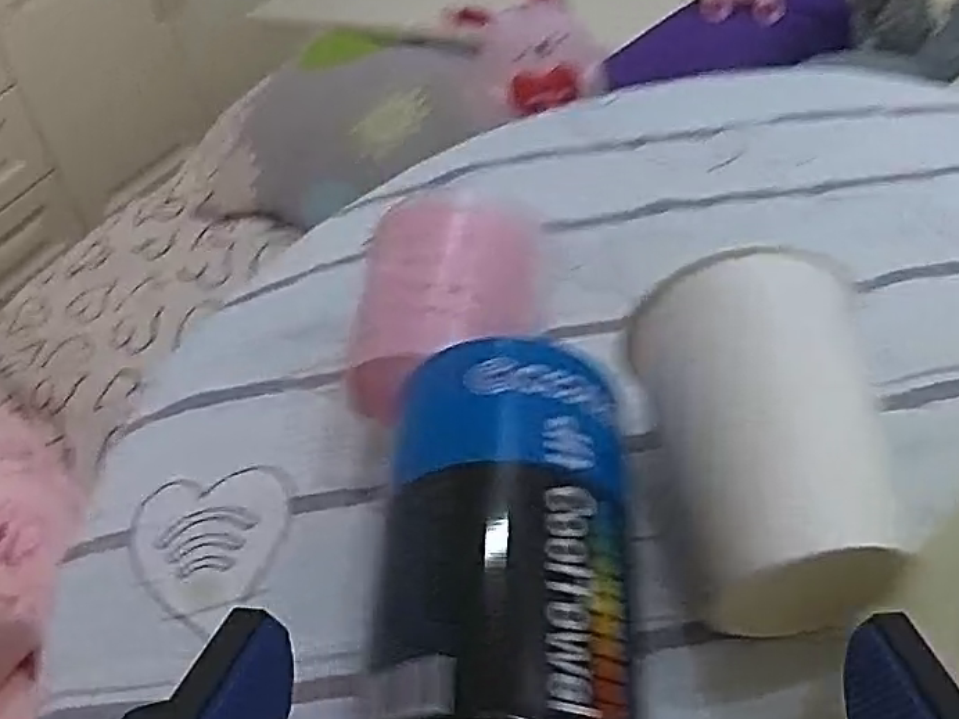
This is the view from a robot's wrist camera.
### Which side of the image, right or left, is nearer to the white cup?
right

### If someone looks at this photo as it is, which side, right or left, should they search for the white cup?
right

